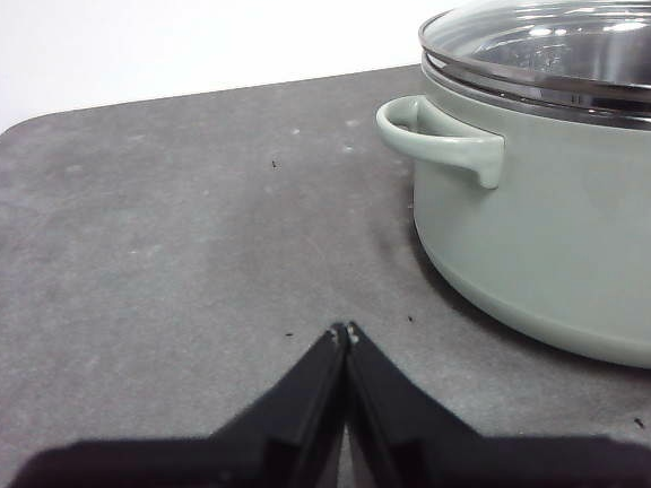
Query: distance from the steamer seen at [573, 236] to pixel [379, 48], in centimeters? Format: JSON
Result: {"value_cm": 60.7}
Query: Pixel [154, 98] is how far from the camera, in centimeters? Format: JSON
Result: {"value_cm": 74.0}
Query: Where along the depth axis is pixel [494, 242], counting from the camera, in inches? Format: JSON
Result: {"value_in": 9.6}
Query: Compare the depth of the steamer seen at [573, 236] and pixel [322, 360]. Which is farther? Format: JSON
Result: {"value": "steamer seen at [573, 236]"}
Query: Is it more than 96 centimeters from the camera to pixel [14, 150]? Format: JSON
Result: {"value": false}
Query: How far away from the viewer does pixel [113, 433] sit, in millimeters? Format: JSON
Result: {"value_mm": 260}
